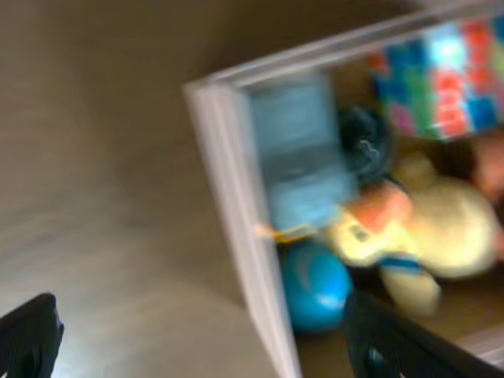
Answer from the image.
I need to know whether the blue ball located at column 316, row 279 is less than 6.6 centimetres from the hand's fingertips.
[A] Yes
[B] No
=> [B] No
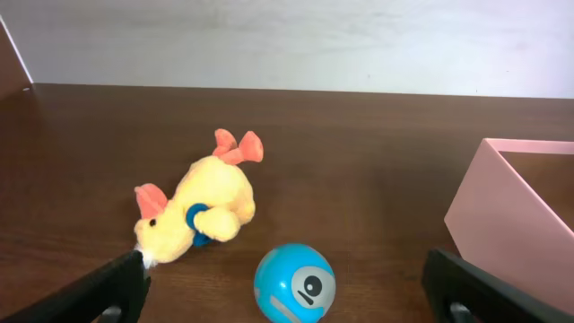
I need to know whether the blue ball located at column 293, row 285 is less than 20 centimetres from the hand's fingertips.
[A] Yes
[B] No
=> [A] Yes
